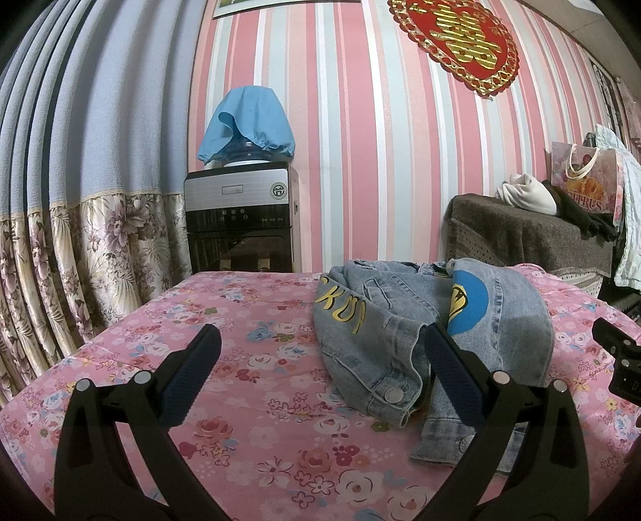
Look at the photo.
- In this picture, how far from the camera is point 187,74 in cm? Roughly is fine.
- 80 cm
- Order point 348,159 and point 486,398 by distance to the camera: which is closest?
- point 486,398
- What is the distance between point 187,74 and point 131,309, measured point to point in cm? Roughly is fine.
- 104 cm
